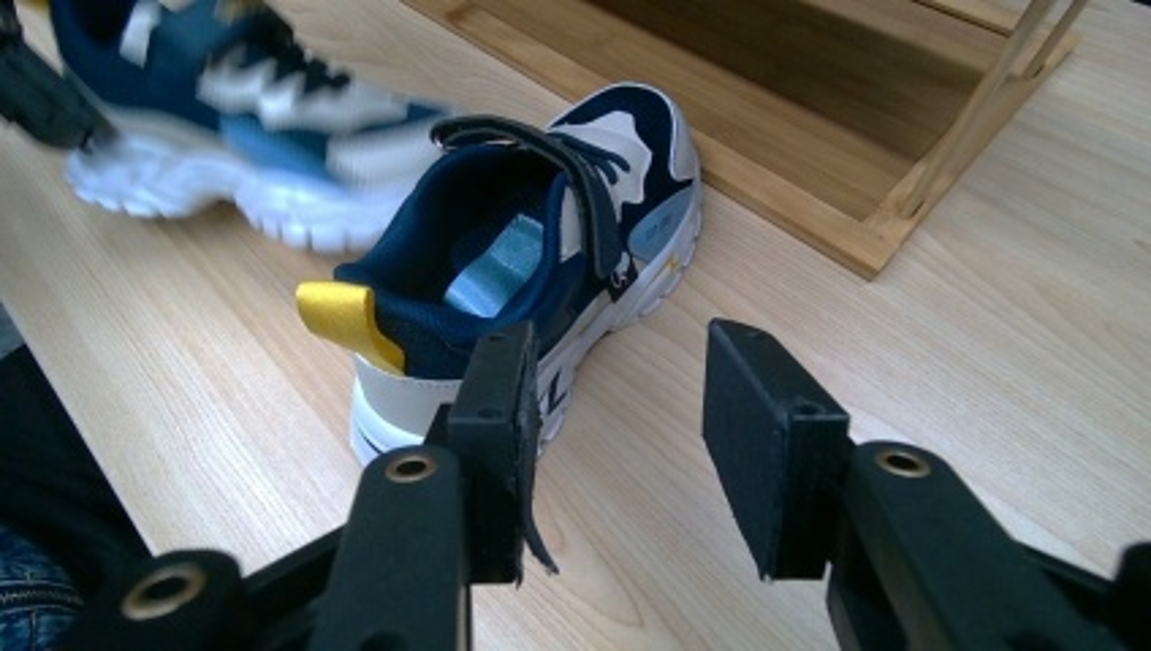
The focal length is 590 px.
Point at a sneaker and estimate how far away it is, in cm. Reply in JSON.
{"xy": [522, 221], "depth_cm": 24.0}
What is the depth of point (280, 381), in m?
0.275
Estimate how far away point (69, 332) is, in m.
0.298
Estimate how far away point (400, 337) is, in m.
0.174
